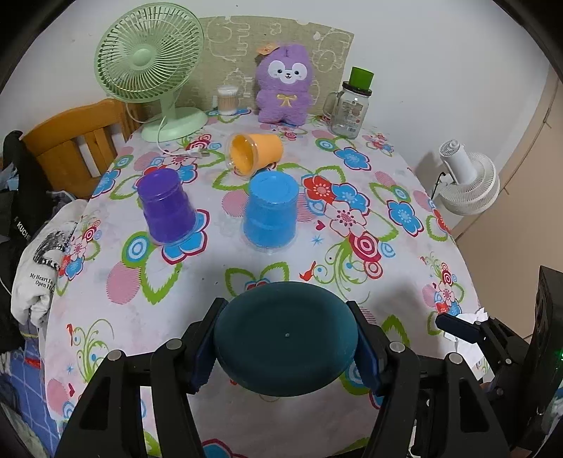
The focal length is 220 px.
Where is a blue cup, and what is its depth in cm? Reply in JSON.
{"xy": [271, 211], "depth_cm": 21.8}
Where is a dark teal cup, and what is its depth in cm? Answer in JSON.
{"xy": [286, 338], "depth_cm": 7.4}
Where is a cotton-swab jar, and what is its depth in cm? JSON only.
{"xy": [228, 99], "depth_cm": 44.2}
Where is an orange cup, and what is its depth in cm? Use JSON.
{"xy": [257, 152], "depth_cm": 29.6}
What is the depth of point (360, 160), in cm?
42.8
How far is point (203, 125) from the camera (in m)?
0.434
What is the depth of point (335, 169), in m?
0.391
